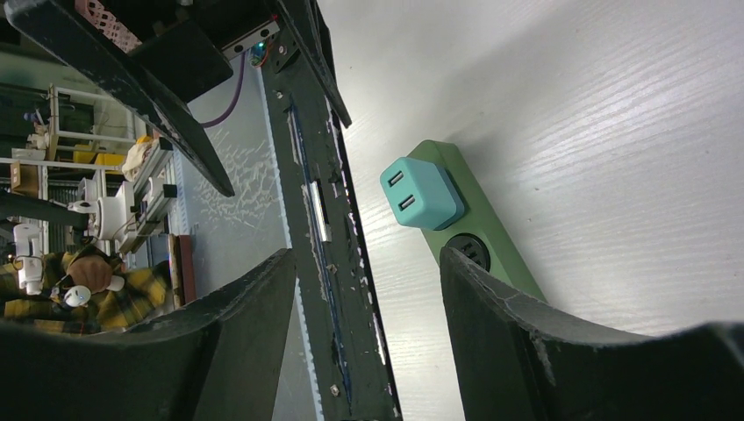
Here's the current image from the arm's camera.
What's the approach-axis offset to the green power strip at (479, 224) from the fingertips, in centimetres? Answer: Approximately 6.9 centimetres.
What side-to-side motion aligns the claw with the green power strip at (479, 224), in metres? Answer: Close to 0.073 metres to the right.
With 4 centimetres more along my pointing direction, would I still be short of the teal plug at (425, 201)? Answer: Yes.
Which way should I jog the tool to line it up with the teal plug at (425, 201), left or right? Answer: Easy: right.
